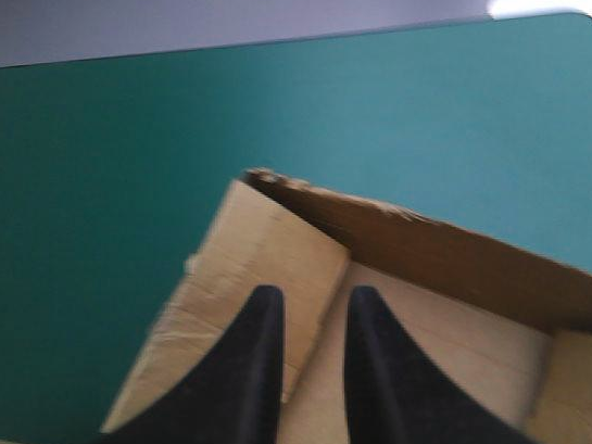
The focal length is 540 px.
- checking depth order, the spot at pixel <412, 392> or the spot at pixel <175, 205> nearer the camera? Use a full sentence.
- Of the spot at pixel <412, 392> and the spot at pixel <175, 205>, the shallower in depth is the spot at pixel <412, 392>.
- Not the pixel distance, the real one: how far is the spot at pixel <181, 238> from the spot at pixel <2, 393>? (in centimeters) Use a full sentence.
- Between the spot at pixel <181, 238> and the spot at pixel <2, 393>, the distance is 19.1 centimetres.
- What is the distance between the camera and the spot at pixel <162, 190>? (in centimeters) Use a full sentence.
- The camera depth at the spot at pixel <162, 190> is 50.8 centimetres.
